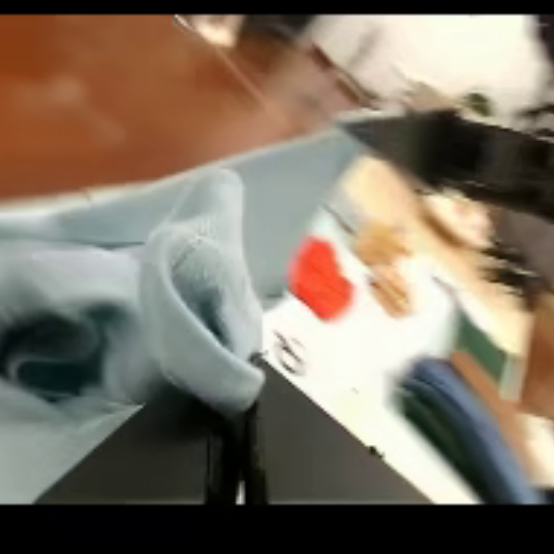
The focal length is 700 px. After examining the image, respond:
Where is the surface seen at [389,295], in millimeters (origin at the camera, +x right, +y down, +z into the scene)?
(259, 44, 1638)

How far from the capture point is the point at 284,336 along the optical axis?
1.169 meters

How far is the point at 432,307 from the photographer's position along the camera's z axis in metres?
1.808

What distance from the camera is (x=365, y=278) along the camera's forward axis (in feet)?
5.274

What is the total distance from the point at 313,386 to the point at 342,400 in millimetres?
67

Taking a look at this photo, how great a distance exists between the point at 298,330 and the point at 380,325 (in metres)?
0.326

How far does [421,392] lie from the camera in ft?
4.416

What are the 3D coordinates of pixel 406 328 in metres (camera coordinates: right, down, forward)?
(0.288, 0.114, 1.578)

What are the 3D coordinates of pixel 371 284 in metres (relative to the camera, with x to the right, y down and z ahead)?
(0.216, 0.017, 1.614)

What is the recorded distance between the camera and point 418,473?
3.819 ft

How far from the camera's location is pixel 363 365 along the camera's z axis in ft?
4.270

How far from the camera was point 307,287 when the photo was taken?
1.357 metres

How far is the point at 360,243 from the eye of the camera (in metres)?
1.743

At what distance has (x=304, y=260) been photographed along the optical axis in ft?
4.695
